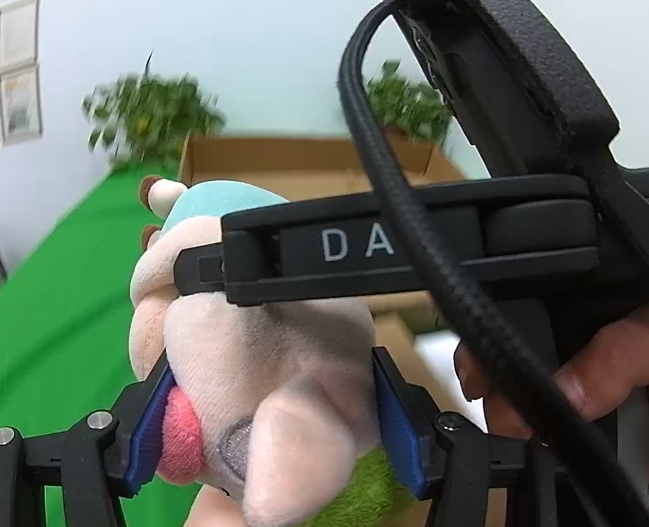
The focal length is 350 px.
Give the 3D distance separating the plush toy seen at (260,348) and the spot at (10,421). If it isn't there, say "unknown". About 289 millimetres
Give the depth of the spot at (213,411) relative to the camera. About 83 millimetres
